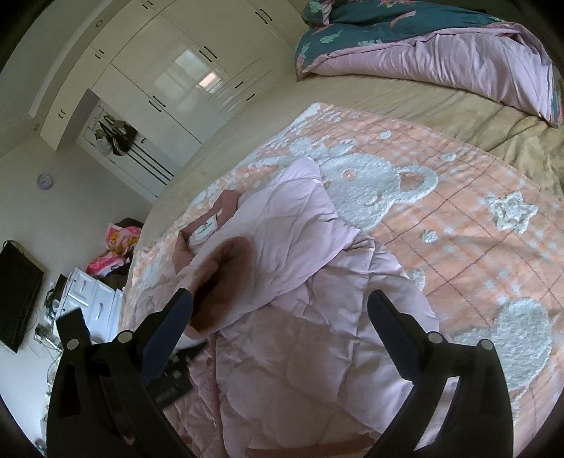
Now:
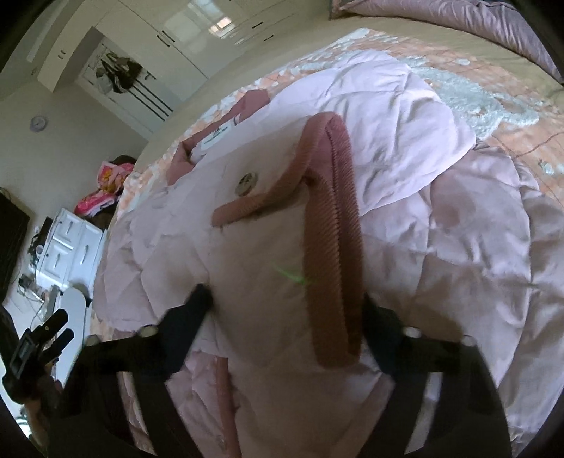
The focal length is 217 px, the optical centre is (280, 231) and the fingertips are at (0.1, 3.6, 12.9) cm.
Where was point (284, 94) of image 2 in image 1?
[242, 210]
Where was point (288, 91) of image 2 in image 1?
[242, 209]
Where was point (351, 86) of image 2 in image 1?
[273, 211]
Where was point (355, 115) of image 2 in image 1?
[270, 238]
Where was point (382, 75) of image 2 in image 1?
[292, 199]
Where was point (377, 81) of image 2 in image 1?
[287, 207]
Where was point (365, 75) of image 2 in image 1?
[282, 200]
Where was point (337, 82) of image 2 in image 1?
[267, 206]
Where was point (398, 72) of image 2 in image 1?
[304, 194]
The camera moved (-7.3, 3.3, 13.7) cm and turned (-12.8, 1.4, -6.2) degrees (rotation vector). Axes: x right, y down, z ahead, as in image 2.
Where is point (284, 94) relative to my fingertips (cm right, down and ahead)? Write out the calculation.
Same point in image 1: (242, 210)
Lens distortion: too large to triangulate
Depth by eye ≈ 20.3 cm
Right of the camera ≈ 0.5 cm
Down from the camera ≈ -15.0 cm
Offset = (right, down, depth) − fingertips = (0.5, -15.0, 20.3) − (0.1, 3.6, 12.9) = (0.4, -18.6, 7.4) cm
Would closing now pinch that exact spot? no
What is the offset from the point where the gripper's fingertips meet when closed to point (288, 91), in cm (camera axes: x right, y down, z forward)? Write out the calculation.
Same point in image 1: (242, 209)
Lens distortion: too large to triangulate
Depth by eye ≈ 20.2 cm
Right of the camera ≈ 0.9 cm
Down from the camera ≈ -15.4 cm
Offset = (right, down, depth) − fingertips = (0.9, -15.4, 20.2) − (0.1, 3.6, 12.9) = (0.8, -19.0, 7.3) cm
Would closing now pinch that exact spot? no
